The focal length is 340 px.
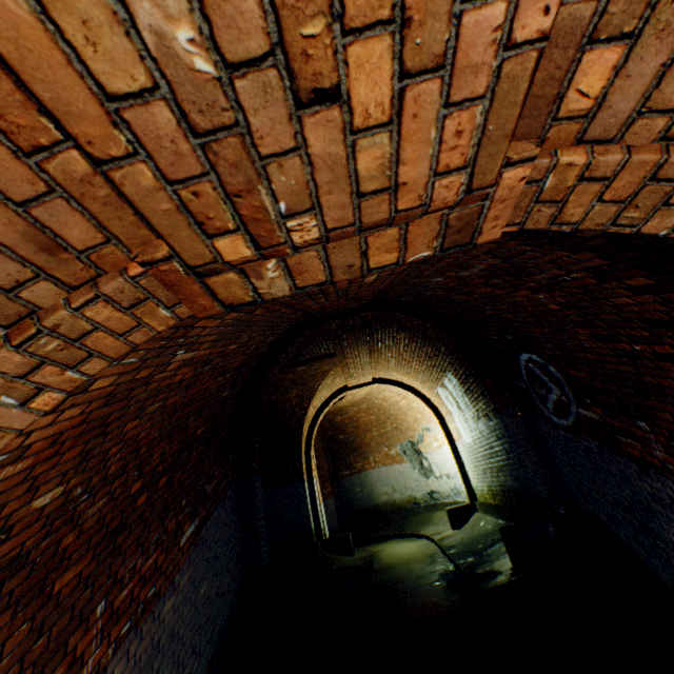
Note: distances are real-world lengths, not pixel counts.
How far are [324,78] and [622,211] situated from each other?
3.18 ft

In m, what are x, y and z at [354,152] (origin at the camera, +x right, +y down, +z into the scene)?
(0.04, -0.37, 0.68)

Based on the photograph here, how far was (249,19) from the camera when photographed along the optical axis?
0.46 m

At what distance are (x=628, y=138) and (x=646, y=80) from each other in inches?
5.6

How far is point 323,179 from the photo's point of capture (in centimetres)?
72

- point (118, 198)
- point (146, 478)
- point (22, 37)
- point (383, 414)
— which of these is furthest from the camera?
point (383, 414)

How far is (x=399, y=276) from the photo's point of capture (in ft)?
10.5

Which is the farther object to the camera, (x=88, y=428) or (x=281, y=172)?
(x=88, y=428)

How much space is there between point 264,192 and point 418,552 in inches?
384

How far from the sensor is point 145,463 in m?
2.90

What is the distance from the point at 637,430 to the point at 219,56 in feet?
13.1

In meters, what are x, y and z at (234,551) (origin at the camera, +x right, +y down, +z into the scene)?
(-1.41, 2.94, 4.63)

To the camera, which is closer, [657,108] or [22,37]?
[22,37]

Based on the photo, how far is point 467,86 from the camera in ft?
2.02

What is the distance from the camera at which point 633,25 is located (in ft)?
2.13

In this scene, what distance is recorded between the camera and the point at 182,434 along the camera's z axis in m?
3.55

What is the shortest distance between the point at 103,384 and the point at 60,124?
1478mm

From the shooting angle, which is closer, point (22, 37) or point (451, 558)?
point (22, 37)

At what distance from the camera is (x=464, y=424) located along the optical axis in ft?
27.6

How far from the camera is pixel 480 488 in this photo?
862 cm

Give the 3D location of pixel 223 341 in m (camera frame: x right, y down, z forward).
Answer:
(-0.98, 0.04, 2.92)

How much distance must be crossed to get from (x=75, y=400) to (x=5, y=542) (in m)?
0.84

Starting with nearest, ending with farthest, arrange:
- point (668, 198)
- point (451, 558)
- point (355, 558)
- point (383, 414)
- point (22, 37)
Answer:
point (22, 37), point (668, 198), point (451, 558), point (355, 558), point (383, 414)
